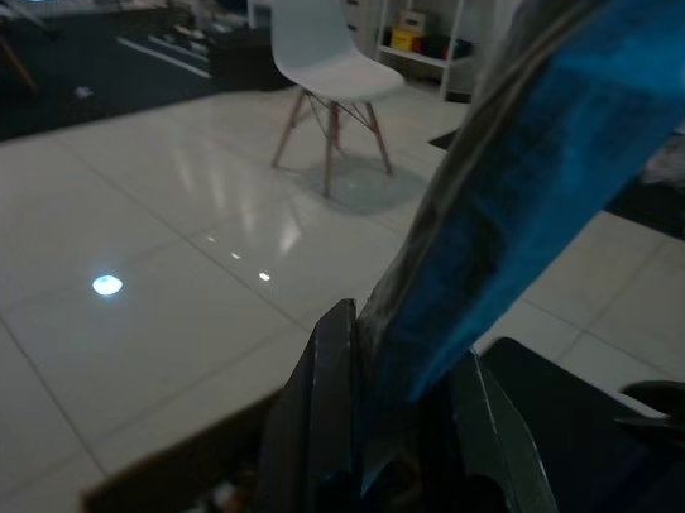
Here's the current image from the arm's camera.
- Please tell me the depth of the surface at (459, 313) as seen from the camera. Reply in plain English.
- That's 6.5 cm.
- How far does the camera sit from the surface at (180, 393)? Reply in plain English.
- The surface at (180, 393) sits about 103.0 cm away.
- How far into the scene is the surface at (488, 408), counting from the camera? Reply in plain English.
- It's about 6.8 cm away.
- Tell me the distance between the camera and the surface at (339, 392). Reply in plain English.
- I'd say 7.0 cm.
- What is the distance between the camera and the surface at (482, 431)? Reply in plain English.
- 6.6 cm from the camera.
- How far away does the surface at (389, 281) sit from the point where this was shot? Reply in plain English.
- Depth: 7.0 cm.
